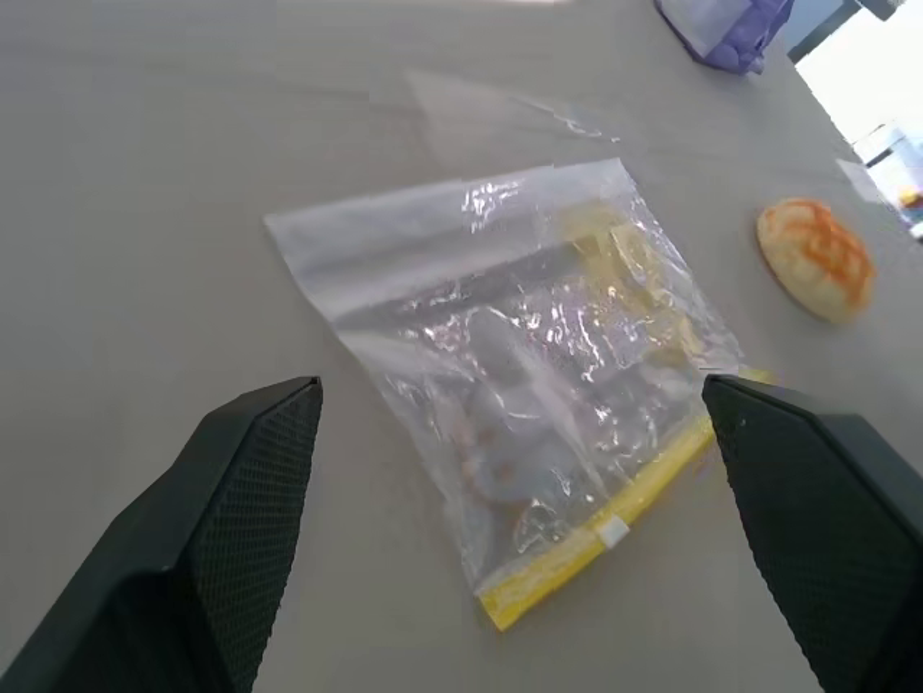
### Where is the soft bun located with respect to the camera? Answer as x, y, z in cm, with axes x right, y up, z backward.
(23.4, 6.5, -37.2)

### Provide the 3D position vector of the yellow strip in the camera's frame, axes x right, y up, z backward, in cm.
(1.4, -7.0, -16.3)

